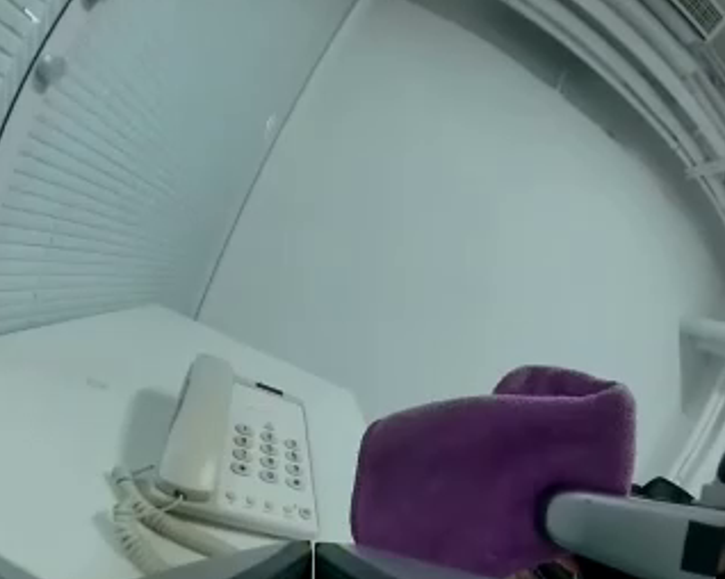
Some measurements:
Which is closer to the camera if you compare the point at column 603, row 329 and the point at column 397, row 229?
the point at column 397, row 229
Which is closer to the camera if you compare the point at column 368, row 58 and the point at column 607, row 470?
the point at column 607, row 470
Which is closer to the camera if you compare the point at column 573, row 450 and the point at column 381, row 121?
the point at column 573, row 450
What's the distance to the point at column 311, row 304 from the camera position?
about 1.43 meters
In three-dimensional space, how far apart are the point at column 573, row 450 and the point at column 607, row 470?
about 0.02 meters
